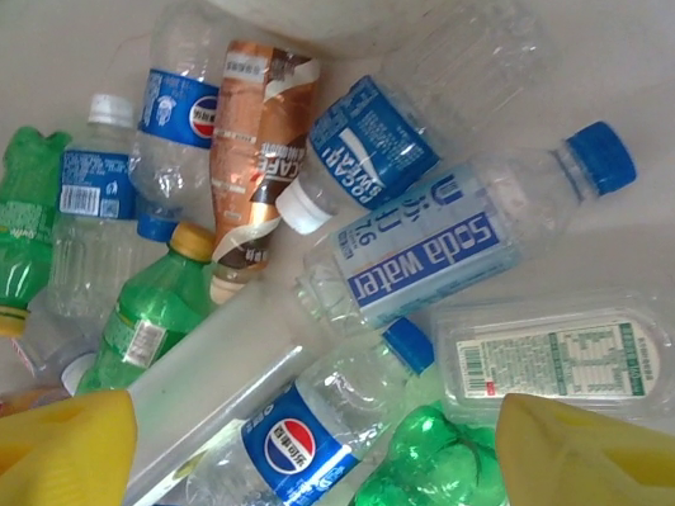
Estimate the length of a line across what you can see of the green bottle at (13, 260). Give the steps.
True span ~ 15.7 cm
Endpoints: (2, 335), (33, 128)
Apparent span = sqrt((33 - 2)**2 + (335 - 128)**2) = 209 px
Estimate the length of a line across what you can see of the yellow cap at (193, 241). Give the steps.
True span ~ 2.1 cm
Endpoints: (188, 256), (199, 226)
Apparent span = sqrt((199 - 188)**2 + (256 - 226)**2) = 32 px
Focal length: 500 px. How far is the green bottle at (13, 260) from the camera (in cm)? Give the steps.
Distance from the camera = focal length * true span / apparent span = 500 * 15.7 / 209 = 37.6 cm
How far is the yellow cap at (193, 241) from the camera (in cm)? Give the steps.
Distance from the camera = focal length * true span / apparent span = 500 * 2.1 / 32 = 32.8 cm
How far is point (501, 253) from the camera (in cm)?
22.5
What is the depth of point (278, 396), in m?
0.28
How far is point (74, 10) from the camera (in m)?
0.44
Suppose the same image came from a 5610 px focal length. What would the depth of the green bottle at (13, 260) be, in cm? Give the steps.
Distance from the camera = focal length * true span / apparent span = 5610 * 15.7 / 209 = 421.4 cm
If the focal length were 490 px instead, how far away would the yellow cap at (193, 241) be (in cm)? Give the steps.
Distance from the camera = focal length * true span / apparent span = 490 * 2.1 / 32 = 32.2 cm
